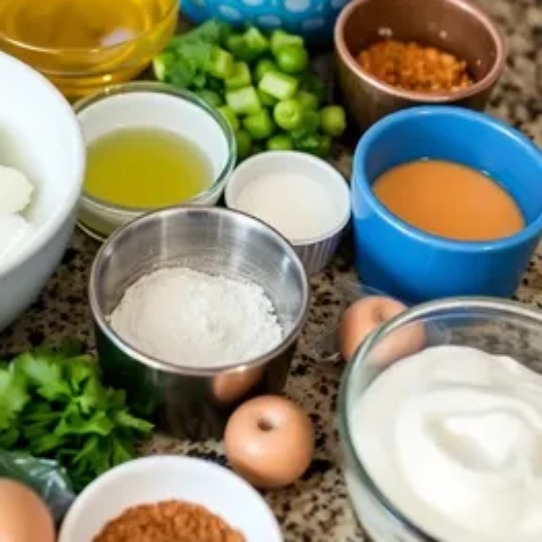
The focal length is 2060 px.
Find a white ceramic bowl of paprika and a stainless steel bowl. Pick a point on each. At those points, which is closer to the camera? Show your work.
White ceramic bowl of paprika: at (155, 491), depth ≈ 81.5 cm
Stainless steel bowl: at (211, 256), depth ≈ 89.8 cm
Comparison: 81.5 < 89.8
Answer: white ceramic bowl of paprika
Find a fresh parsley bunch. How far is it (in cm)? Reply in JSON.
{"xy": [40, 413], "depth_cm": 83.2}
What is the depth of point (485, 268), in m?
0.873
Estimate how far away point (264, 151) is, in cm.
96.1
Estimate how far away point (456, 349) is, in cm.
84.9
